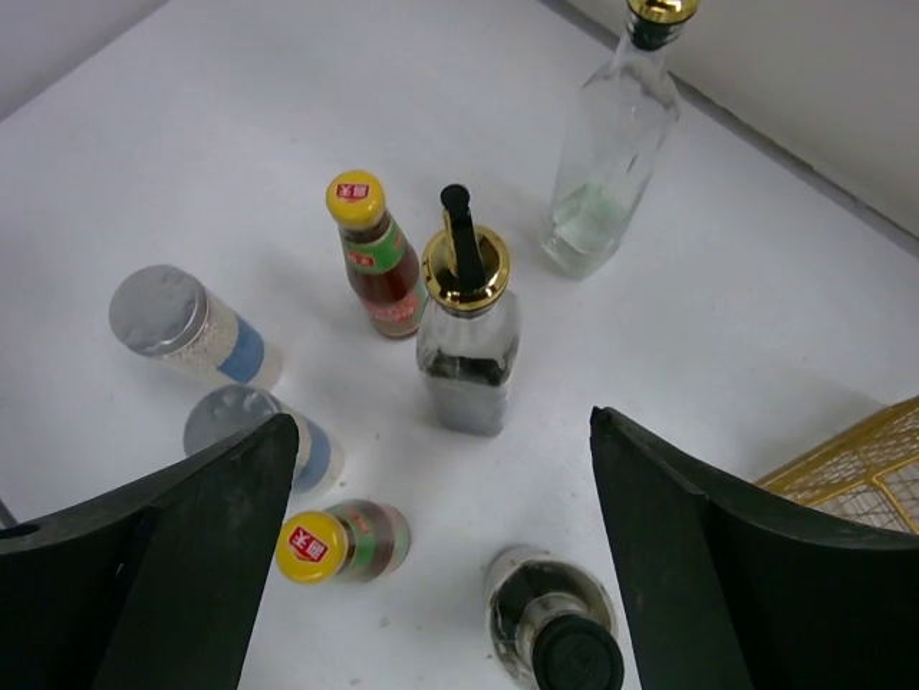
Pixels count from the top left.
1. How far away does the sauce bottle located at (381, 259) sit from the point where this was shot? A rough figure will do.
14 inches.
2. What's the remaining forward stroke to the gold pourer located at (467, 259)? A rough figure will do.
3 inches.
3. Is the basket located at (859, 477) sitting left or right of the fingertips?
Right.
